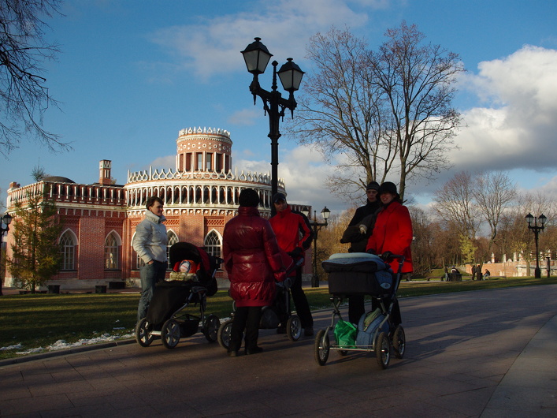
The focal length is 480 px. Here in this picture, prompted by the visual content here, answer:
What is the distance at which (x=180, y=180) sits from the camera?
132 ft

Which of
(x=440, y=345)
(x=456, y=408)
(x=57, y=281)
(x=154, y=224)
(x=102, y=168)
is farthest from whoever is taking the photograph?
(x=102, y=168)

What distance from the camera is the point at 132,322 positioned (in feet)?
30.6

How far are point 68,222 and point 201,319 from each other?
3770 centimetres

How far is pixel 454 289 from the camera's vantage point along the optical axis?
17.8 m

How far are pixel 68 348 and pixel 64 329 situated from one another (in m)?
2.17

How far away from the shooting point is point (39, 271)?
29408 millimetres

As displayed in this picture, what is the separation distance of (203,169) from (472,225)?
29.6 metres

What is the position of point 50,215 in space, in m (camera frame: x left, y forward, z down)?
(14.27, 30.50, 0.42)

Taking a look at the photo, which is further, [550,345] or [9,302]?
[9,302]

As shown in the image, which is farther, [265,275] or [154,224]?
[154,224]

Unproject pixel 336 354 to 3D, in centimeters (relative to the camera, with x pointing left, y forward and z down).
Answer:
(-71, 593, 178)

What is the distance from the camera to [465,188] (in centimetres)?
5126

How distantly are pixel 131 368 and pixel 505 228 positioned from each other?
6052cm

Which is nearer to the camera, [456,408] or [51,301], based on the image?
[456,408]

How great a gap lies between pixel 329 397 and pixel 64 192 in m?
41.3

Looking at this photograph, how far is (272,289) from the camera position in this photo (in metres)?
5.81

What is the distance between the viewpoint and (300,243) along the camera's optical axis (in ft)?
23.1

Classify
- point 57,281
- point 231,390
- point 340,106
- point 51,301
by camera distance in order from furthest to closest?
1. point 57,281
2. point 340,106
3. point 51,301
4. point 231,390

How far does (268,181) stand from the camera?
42.5 meters

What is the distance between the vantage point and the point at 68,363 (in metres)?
5.67

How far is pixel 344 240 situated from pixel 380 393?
7.00ft

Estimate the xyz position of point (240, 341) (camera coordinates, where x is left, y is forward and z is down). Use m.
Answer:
(0.46, 5.96, 1.63)
